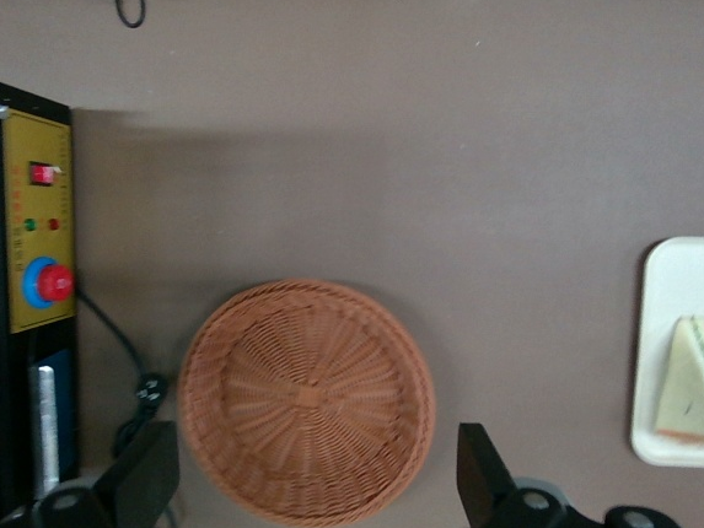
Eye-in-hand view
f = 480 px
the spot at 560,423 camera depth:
0.562m
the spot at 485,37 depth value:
0.534m
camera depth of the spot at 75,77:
0.583m
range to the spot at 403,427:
0.551m
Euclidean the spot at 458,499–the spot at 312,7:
0.613m
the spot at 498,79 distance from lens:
0.536m
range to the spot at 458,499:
0.582m
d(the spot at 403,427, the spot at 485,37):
0.454m
